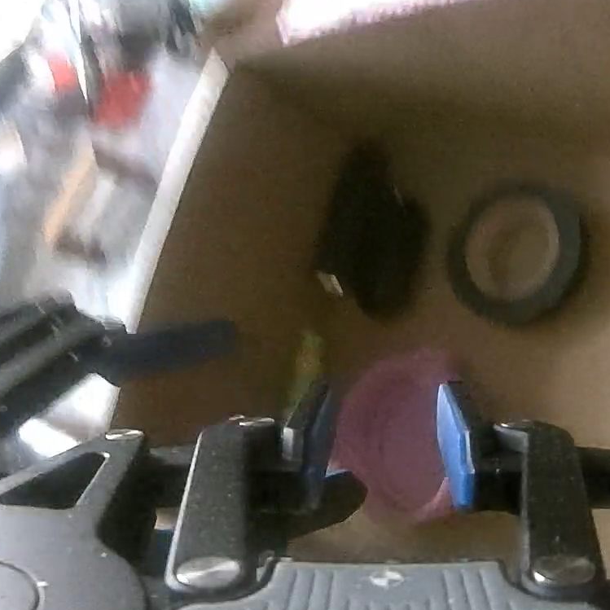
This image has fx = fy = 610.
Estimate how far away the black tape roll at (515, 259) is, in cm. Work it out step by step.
Real size ≈ 6.2 cm
Opposite edges: (499, 323), (537, 184)
Size in the image = sqrt((537 - 499)^2 + (323 - 184)^2) = 144 px
Depth = focal length * real size / size in the image = 610 * 6.2 / 144 = 26.3 cm
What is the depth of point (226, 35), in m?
1.339
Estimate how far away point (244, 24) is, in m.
1.311
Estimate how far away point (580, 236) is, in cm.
24.2
